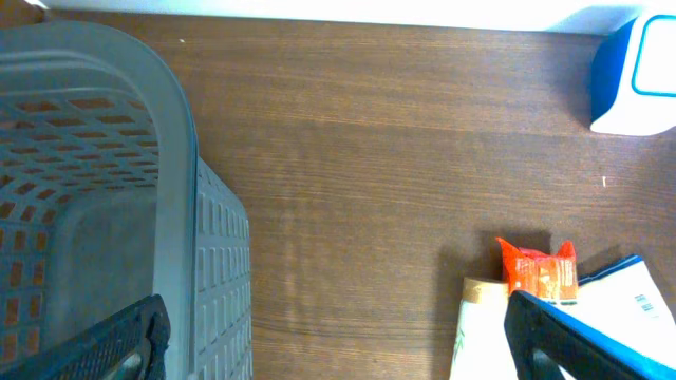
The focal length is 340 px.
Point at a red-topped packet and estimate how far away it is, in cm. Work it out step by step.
Position in the image: (541, 273)
Opposite edges: (502, 269), (575, 272)
Size in the image = sqrt((575 - 502)^2 + (272 - 269)^2) = 73 px
Physical size ≈ 7.7 cm
Distance = focal length * physical size / size in the image = 340 * 7.7 / 73 = 35.9 cm
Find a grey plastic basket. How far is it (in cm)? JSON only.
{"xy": [125, 223], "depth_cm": 43.1}
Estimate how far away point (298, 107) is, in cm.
46.0
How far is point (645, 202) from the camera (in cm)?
43.0
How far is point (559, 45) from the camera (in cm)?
46.7
